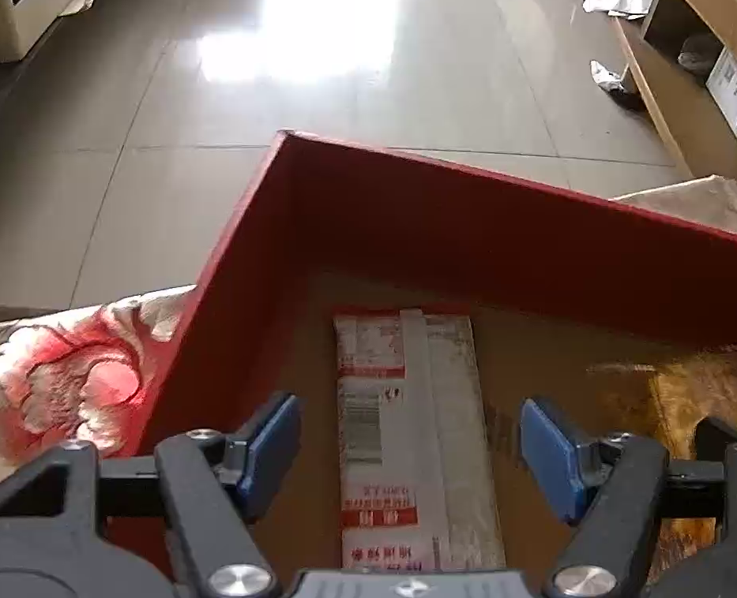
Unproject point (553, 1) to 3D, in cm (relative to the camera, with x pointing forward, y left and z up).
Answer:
(104.4, -36.9, 60.5)

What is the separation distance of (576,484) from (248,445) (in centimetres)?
5.9

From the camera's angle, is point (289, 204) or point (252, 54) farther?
point (252, 54)

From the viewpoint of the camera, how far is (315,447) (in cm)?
21.6

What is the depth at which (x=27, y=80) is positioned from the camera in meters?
0.60

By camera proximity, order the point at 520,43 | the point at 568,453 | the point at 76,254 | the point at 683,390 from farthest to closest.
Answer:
the point at 520,43
the point at 76,254
the point at 683,390
the point at 568,453

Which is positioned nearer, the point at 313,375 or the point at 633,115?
the point at 313,375

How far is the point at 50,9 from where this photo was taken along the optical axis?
0.63 m

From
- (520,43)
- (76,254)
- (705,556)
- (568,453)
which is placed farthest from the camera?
(520,43)

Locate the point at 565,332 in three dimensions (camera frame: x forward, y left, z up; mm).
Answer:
(249, -86, -15)

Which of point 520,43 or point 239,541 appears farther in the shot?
point 520,43

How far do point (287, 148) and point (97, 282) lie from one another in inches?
17.39

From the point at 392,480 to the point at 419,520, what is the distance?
0.68 inches

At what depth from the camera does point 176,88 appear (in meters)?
0.78

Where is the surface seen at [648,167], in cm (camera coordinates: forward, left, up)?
(74.4, -39.0, 18.2)

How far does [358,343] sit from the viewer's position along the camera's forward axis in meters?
0.23

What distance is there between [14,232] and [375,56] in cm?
58.0

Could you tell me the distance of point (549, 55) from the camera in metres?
0.90

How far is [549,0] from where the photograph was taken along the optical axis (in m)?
1.05

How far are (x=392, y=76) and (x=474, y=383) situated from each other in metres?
0.70

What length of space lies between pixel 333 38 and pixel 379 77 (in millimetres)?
133

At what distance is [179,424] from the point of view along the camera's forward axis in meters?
0.17

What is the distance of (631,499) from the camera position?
77mm
